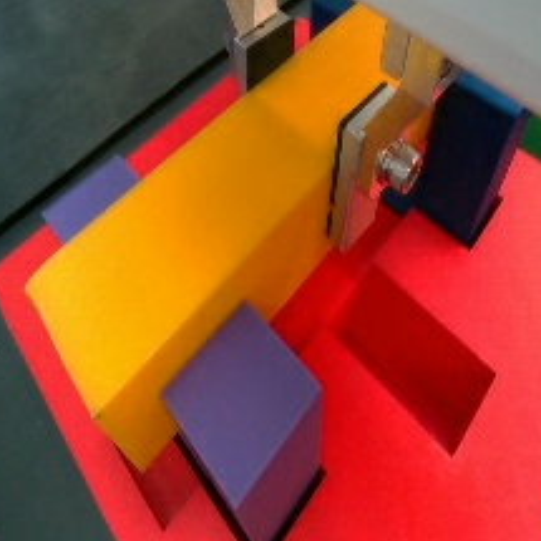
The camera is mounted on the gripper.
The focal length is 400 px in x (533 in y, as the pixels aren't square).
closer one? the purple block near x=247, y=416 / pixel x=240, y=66 Of the purple block near x=247, y=416 and pixel x=240, y=66, the shallower in depth is the purple block near x=247, y=416.
